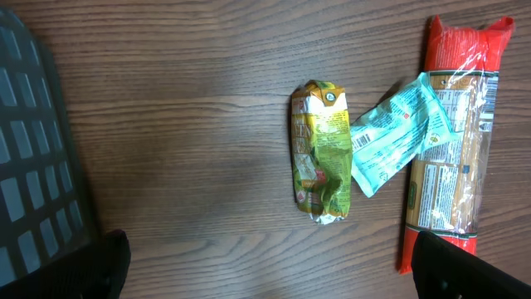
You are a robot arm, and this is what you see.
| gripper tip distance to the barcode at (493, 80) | 32.9 centimetres |
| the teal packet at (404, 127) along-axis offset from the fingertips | 20.2 centimetres |
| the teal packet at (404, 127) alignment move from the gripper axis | 14.9 centimetres to the right; 3.4 centimetres down |
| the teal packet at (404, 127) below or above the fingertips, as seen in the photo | above |
